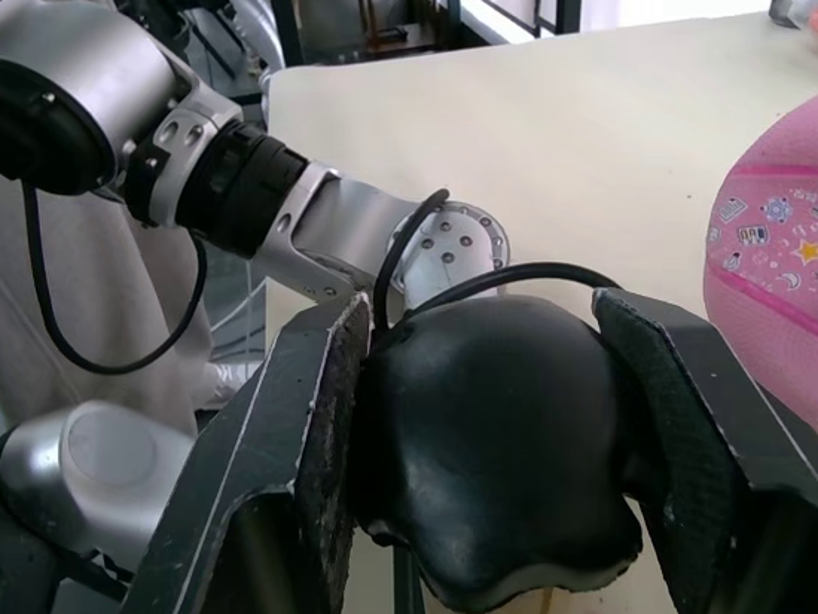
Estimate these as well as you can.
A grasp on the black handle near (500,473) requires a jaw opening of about 0.036 m.
